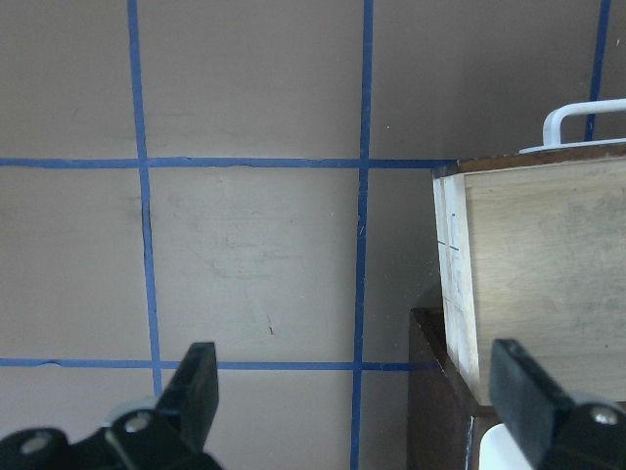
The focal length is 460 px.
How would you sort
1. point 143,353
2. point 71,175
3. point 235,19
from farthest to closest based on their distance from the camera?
point 143,353 > point 71,175 > point 235,19

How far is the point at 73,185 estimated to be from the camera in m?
0.499

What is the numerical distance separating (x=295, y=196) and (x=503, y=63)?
25.7 centimetres

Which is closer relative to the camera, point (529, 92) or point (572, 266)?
point (572, 266)

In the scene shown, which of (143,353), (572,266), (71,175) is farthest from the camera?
(143,353)

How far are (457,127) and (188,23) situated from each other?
0.299 meters

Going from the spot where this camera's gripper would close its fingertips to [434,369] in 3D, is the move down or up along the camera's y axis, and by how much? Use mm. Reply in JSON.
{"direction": "down", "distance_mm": 84}

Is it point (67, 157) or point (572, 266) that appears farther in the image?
point (67, 157)

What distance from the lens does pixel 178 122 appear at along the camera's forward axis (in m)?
0.486

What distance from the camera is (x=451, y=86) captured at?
1.571ft

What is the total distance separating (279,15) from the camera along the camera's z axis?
1.525 ft

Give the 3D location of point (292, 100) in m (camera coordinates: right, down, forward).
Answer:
(-0.029, -0.141, 0.482)

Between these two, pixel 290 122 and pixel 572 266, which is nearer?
pixel 572 266

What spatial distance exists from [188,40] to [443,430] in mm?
445

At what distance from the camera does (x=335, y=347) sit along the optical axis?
1.759ft

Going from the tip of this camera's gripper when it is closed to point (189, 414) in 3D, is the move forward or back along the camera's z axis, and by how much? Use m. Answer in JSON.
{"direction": "back", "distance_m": 0.043}

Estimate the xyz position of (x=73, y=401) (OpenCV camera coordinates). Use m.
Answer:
(-0.298, 0.203, 0.551)

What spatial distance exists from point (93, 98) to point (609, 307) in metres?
0.540

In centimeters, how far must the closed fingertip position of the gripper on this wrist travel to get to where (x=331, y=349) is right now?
39.0

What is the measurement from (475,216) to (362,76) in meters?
0.195

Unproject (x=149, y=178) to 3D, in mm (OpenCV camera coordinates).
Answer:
(-187, -60, 498)

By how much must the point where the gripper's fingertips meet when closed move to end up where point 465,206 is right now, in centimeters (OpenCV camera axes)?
(9.6, -5.9, 18.3)

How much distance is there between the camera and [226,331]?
53.2 cm

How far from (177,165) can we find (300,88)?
156 millimetres

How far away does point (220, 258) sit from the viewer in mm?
515

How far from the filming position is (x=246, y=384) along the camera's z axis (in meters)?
0.545

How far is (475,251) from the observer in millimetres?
391
